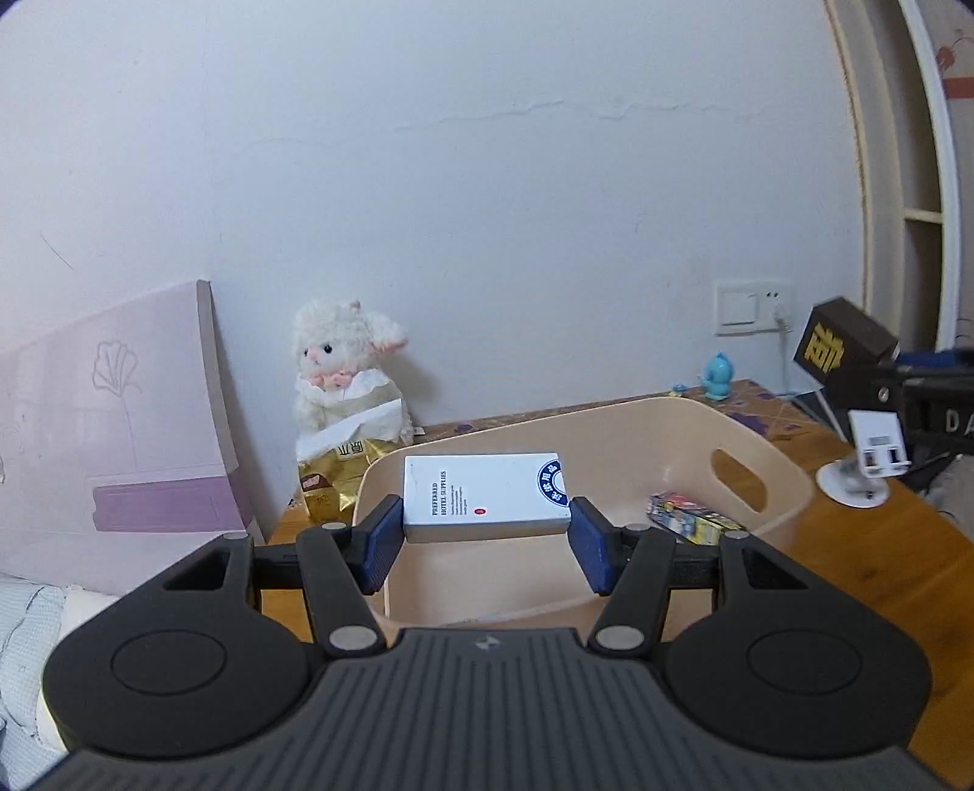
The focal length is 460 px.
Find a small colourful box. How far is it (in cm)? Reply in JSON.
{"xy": [694, 522], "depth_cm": 34.8}
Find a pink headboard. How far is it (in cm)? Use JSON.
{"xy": [110, 414], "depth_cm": 55.0}
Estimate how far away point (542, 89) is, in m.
0.518
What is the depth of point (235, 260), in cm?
56.7
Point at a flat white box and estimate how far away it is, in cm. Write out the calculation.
Pixel: (484, 494)
Endpoints: (403, 499), (567, 495)
Span in the image = √((567 − 403)² + (499 − 495)²) = 164 px
Real span ≈ 5.3 cm
Distance = focal length × real span / span in the image = 460 × 5.3 / 164 = 14.9 cm
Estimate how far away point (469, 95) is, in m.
0.517
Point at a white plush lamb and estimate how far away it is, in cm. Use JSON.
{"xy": [344, 378], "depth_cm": 52.9}
